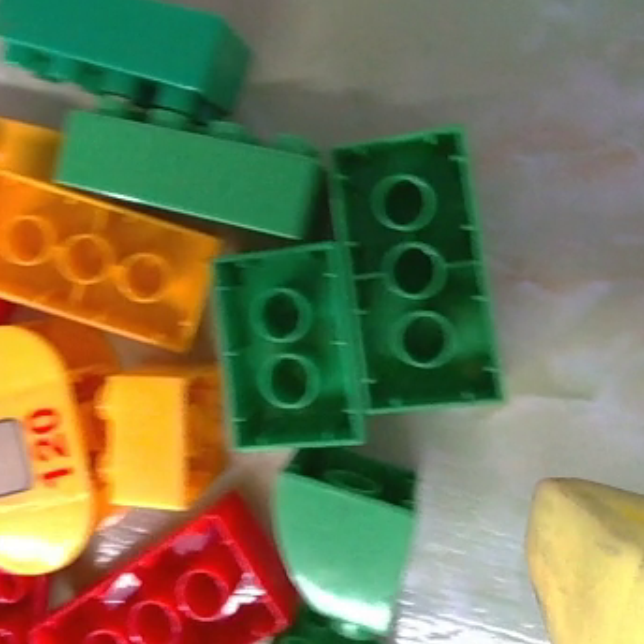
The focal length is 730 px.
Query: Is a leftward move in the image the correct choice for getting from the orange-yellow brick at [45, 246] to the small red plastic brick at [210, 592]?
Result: no
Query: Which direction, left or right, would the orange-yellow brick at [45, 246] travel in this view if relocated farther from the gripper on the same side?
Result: left
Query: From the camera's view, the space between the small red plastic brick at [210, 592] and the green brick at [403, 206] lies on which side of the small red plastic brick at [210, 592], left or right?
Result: right
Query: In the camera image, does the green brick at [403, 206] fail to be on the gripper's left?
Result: yes
